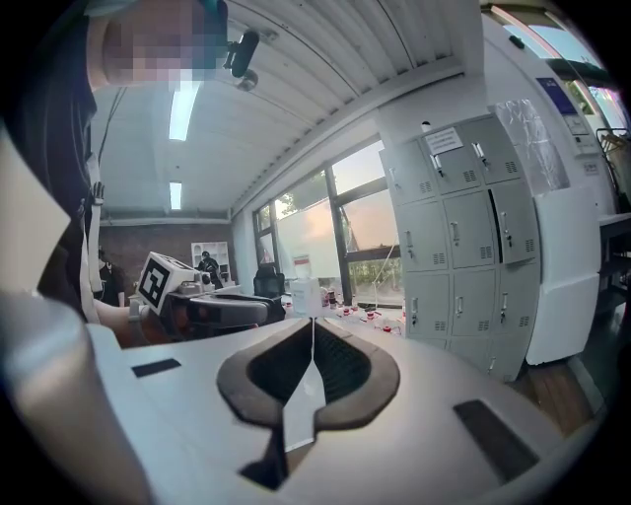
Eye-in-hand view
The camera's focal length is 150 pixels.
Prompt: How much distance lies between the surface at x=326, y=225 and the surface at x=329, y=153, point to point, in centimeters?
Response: 110.5

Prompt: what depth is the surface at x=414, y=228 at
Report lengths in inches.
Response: 33.9

